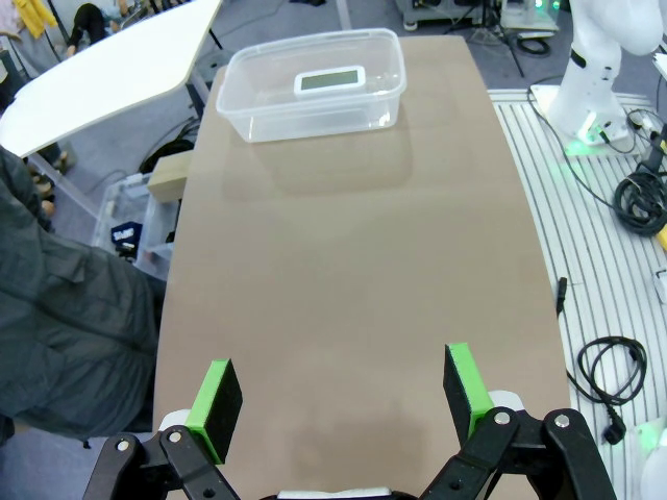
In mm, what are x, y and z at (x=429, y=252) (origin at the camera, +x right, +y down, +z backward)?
(136, -5, -543)

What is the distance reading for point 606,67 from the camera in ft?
1.797

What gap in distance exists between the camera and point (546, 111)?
784mm

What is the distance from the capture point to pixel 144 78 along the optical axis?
91.2 cm

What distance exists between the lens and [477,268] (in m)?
0.521

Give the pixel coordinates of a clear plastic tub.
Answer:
(313, 119)

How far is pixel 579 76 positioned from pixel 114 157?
255.9cm

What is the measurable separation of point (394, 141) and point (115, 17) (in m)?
3.908

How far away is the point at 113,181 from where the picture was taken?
6.851 feet

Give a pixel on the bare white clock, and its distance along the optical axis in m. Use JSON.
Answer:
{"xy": [329, 79], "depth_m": 0.683}

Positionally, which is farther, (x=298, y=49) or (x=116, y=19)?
(x=116, y=19)

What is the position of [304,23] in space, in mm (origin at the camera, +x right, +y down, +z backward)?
(-244, -1766, -2497)

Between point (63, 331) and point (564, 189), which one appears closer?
point (63, 331)

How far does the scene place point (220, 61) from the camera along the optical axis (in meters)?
1.553

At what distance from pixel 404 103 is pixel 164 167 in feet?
4.469

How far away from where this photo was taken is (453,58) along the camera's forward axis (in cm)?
72.5

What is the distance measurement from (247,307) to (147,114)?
2380 mm

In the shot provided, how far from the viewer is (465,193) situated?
0.576 m

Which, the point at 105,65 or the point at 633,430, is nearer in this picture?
the point at 633,430
